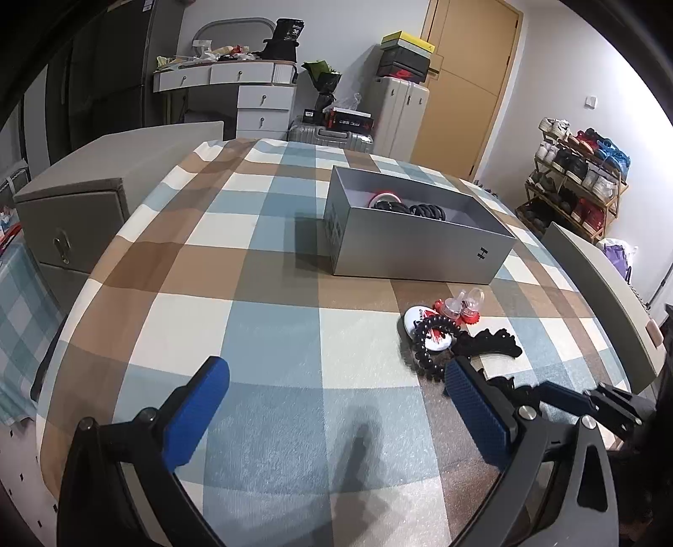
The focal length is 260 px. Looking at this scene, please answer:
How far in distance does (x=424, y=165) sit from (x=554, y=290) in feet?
7.05

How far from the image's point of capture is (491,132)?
1.77m

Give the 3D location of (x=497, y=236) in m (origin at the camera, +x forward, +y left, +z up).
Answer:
(0.206, -0.151, 0.048)

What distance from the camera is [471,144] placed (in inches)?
74.65

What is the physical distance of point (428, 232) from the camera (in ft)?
0.64

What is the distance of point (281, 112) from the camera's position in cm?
128.5

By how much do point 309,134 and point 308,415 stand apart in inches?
54.99

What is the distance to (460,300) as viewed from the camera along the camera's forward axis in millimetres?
204

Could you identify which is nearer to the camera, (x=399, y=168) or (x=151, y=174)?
(x=151, y=174)

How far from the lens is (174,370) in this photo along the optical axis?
127 millimetres

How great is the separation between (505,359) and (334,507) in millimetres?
176

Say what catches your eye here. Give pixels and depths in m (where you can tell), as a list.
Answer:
- shoe rack (576,168)
- white badge (412,319): 0.186 m
- grey open box (412,248): 0.205 m
- grey cabinet (84,198)
- red-rimmed badge (385,196)
- grey board (597,286)

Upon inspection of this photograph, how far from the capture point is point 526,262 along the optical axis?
1.072 feet

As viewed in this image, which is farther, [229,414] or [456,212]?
[456,212]

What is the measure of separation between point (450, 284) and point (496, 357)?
0.09m

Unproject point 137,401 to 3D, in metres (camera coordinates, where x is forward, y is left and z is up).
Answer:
(0.105, 0.115, -0.066)

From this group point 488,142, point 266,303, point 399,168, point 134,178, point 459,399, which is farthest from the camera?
point 488,142

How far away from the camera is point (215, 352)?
5.64 inches
